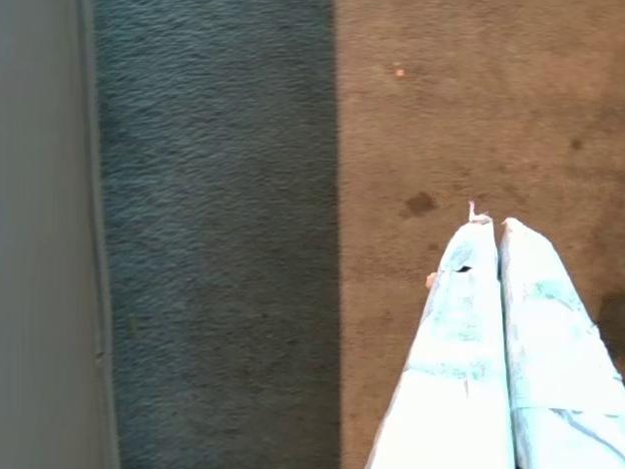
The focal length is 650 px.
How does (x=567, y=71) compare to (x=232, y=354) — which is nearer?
(x=567, y=71)

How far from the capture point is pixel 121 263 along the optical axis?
61.3cm

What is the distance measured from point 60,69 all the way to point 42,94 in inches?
1.03

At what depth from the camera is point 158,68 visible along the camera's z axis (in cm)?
58.6

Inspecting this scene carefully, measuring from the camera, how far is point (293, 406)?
1.968 feet

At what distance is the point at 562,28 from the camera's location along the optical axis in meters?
0.509

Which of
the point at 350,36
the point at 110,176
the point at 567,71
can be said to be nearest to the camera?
the point at 567,71

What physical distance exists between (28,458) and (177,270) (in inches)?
10.50

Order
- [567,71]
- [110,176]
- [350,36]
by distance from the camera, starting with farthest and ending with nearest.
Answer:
[110,176]
[350,36]
[567,71]

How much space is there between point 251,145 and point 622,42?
1.052 ft

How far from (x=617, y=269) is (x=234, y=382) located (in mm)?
358

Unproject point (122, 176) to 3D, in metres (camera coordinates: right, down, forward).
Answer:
(-0.160, -0.049, 0.605)

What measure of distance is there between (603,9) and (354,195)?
0.838ft

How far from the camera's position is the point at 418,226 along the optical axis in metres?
0.555

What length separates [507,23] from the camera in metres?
0.518

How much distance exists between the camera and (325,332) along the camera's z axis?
585mm

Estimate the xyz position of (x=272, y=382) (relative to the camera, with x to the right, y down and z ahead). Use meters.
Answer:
(-0.034, 0.136, 0.601)

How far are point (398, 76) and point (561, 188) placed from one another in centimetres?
16.6

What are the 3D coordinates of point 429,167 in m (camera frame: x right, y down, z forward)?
(0.100, -0.057, 0.547)

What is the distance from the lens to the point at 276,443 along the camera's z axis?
1.994ft

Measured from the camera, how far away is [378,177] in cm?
55.7

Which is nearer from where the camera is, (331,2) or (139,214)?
(331,2)

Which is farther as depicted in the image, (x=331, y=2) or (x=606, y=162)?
(x=331, y=2)
